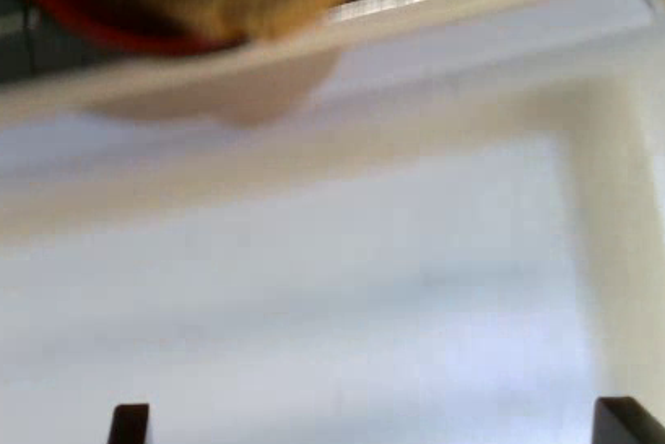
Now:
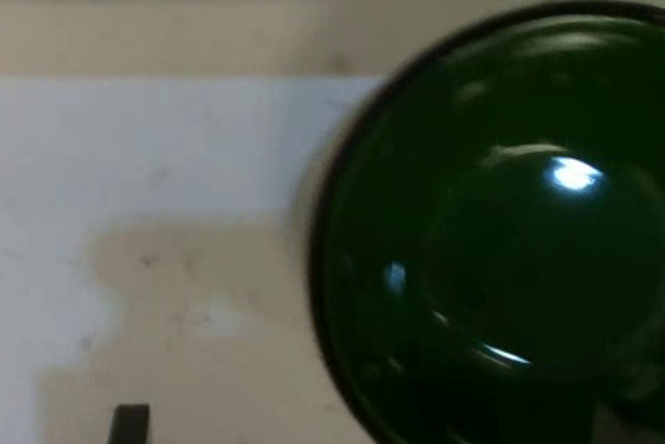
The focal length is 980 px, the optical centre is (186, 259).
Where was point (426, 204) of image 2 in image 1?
out of view
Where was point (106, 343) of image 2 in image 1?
out of view
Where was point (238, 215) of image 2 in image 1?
out of view
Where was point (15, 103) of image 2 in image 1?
out of view
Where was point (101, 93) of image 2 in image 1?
out of view
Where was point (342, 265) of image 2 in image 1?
out of view
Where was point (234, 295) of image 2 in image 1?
out of view
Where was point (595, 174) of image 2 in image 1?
out of view
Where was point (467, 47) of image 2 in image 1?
out of view
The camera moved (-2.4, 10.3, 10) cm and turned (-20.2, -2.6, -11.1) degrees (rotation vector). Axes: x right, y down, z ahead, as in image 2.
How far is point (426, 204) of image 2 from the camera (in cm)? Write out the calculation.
Match in image 1: out of view, so can't triangulate
Estimated depth ~ 33.4 cm
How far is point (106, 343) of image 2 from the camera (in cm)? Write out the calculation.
Match in image 1: out of view, so can't triangulate
Estimated depth ~ 37.5 cm
